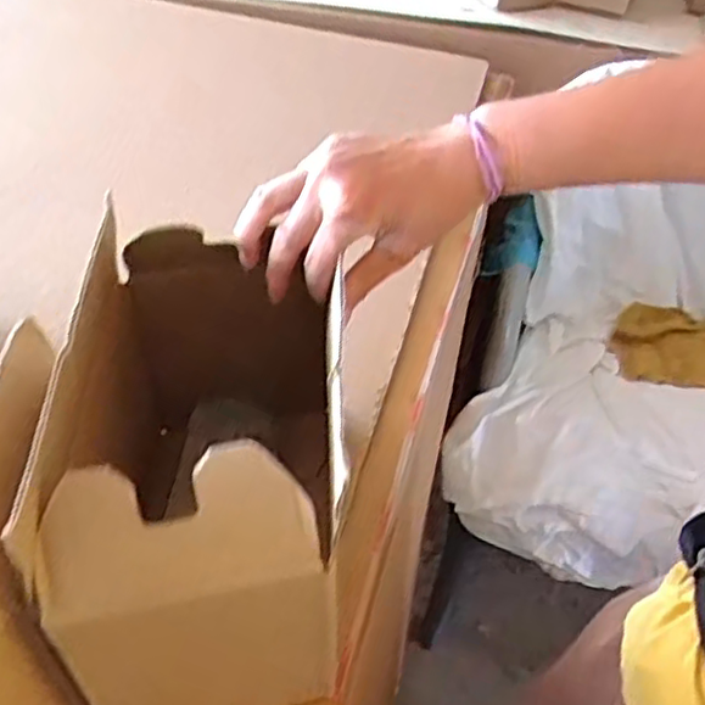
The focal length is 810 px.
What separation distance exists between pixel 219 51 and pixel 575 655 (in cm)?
90.0

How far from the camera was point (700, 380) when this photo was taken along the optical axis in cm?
111.2

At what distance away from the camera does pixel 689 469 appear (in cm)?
99.6

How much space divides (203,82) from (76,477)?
986 millimetres

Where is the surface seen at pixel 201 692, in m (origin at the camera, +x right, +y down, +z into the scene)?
(-0.087, 0.196, 0.458)

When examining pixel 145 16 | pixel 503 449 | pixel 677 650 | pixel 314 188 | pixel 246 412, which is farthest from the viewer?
pixel 145 16

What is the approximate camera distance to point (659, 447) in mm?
1022

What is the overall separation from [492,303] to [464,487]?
251 millimetres

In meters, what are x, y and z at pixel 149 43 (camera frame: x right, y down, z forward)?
(-0.281, -0.428, 1.143)

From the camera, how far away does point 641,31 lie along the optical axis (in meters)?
1.142

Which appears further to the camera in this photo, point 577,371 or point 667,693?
point 577,371

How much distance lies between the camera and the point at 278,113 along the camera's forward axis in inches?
48.81

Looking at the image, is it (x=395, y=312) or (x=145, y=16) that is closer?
(x=395, y=312)

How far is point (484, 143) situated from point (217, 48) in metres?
0.827

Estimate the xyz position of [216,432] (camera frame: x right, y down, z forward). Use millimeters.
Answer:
(-98, 58, 581)

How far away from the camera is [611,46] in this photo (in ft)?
3.622

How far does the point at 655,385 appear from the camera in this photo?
109.4 centimetres

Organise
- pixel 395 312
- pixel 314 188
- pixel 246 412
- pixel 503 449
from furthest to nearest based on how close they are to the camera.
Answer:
pixel 503 449
pixel 395 312
pixel 246 412
pixel 314 188

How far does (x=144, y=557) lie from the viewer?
345 mm

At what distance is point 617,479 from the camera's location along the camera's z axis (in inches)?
39.09

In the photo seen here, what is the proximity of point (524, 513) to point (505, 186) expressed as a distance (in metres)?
0.619

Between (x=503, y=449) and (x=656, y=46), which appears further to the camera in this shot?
(x=656, y=46)

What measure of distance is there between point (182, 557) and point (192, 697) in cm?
15.3
